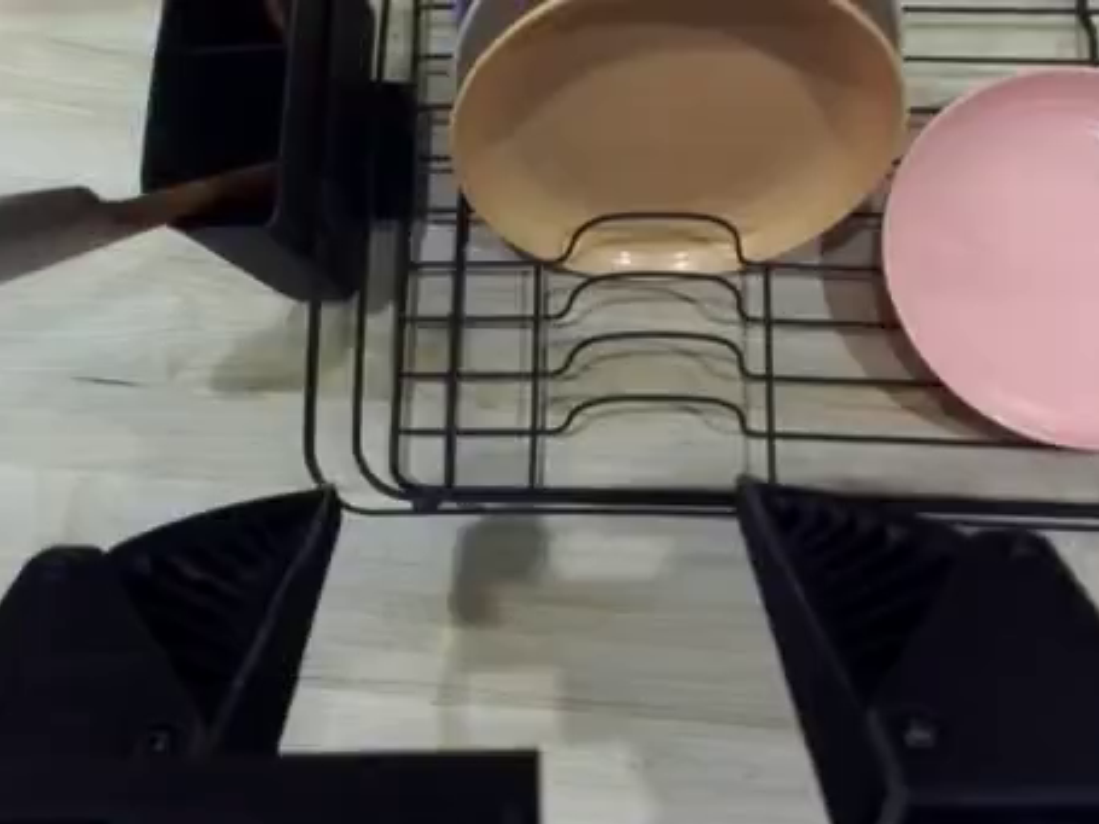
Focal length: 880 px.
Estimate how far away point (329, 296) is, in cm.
39.6
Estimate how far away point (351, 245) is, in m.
0.390
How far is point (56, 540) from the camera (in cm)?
42.4
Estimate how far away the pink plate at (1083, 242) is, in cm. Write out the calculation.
True size ≈ 17.6 cm
Edge pixels: (1077, 68), (1077, 448)
Size in the image = 448 − 68 = 380 px
Depth = focal length × true size ÷ size in the image = 880 × 17.6 ÷ 380 = 40.8 cm
